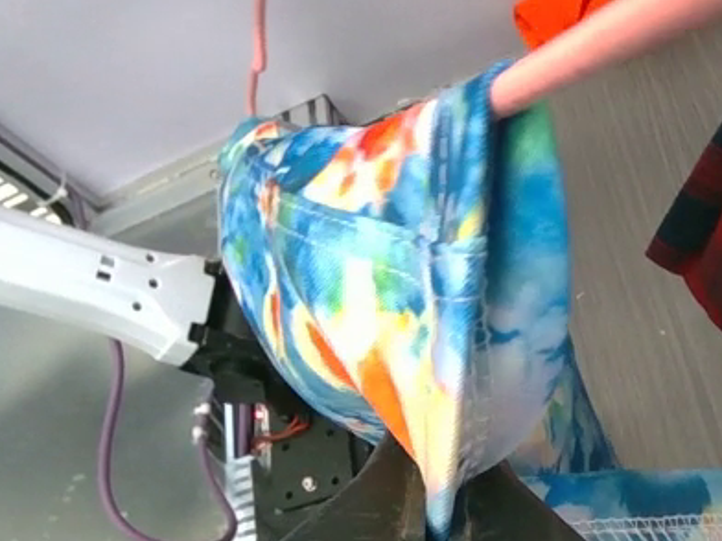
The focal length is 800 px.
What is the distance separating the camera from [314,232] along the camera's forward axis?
127mm

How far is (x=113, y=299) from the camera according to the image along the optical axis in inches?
20.35

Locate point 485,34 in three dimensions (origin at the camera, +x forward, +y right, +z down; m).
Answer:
(0.779, 0.122, -0.225)

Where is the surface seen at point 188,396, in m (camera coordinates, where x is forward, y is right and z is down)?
(0.730, -0.149, 0.113)

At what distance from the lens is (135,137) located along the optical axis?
86.1 centimetres

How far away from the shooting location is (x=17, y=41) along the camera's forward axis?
29.92 inches

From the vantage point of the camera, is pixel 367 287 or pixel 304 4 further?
pixel 304 4

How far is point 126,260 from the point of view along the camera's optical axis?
528mm

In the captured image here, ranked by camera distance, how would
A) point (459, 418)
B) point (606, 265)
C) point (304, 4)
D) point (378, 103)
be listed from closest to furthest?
point (459, 418) → point (606, 265) → point (304, 4) → point (378, 103)

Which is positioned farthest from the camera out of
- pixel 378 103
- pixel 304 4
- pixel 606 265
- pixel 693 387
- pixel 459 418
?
pixel 378 103

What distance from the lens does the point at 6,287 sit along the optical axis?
1.648 feet

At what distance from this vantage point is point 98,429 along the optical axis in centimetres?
76.8

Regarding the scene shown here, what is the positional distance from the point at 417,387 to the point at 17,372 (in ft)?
2.749

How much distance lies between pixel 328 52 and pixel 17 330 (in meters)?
0.440

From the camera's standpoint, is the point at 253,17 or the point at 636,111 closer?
the point at 636,111

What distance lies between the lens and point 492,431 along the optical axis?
0.109 meters

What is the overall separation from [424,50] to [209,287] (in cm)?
36.9

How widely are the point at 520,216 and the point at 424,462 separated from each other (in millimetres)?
34

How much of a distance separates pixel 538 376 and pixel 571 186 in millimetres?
560

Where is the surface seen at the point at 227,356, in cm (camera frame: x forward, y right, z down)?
(54.7, -8.6, 5.8)

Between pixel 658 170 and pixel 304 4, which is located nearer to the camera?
pixel 658 170

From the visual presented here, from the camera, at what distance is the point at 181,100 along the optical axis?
82.6 cm

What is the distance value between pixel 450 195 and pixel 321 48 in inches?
28.11
